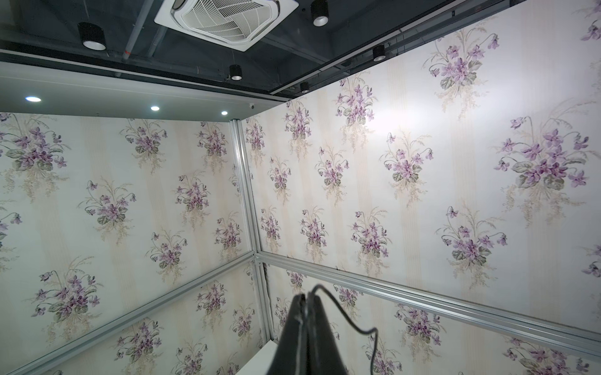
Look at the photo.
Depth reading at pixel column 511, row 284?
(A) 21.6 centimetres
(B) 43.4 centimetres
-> B
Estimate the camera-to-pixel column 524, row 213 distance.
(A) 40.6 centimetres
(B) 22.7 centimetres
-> A
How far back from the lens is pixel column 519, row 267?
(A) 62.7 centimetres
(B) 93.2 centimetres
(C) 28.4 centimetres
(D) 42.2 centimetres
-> D
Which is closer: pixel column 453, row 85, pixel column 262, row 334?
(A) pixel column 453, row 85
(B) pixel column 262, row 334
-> A
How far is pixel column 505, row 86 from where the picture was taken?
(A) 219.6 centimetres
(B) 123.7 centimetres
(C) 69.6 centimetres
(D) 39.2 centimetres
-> D
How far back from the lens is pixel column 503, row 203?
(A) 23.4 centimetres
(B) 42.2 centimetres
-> B
